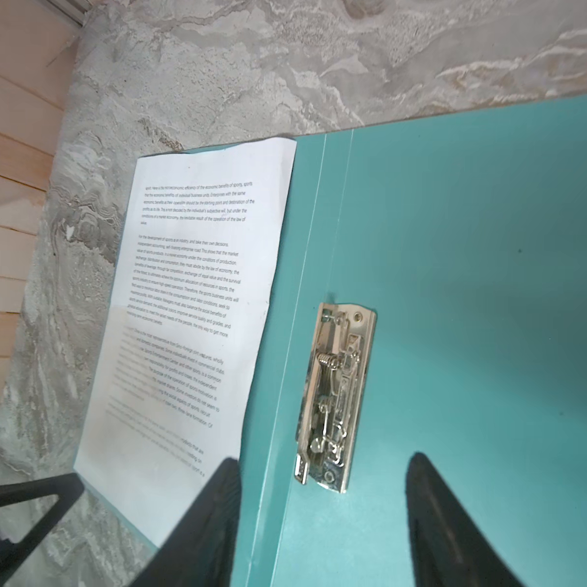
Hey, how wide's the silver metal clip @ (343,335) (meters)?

About 0.033 meters across.

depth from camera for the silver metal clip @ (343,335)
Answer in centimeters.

Roughly 19.2 centimeters.

